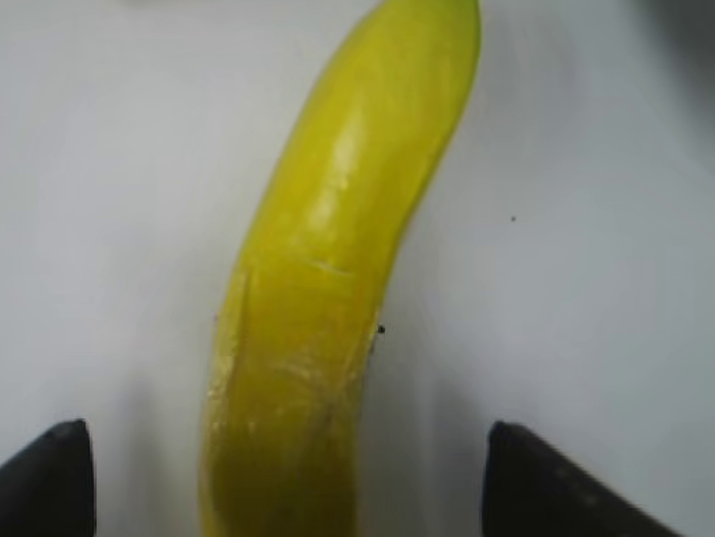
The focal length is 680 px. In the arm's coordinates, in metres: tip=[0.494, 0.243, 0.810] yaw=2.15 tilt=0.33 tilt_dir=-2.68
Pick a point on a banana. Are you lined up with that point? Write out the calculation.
Banana: pixel (329, 341)
Going straight down, the gripper lands at: (284, 448)
Error right in the image ~ 0.009 m
Error up in the image ~ 0.021 m
Image right, in the arm's axes = (cos(yaw), sin(yaw)) = (cos(2.15), sin(2.15)) = (-0.547, 0.837)
Image up, in the arm's axes = (-sin(yaw), cos(yaw)) = (-0.837, -0.547)
Move = error right * image right + error up * image up = 0.009 * (-0.547, 0.837) + 0.021 * (-0.837, -0.547) = (-0.022, -0.004) m
Target = tip + move = (0.494, 0.243) + (-0.022, -0.004) = (0.472, 0.239) m
Distance to move = sqrt((-0.022)**2 + (-0.004)**2) = 0.022 m
Lined up (within 0.02 m)? 0.022 >= 0.02, so no
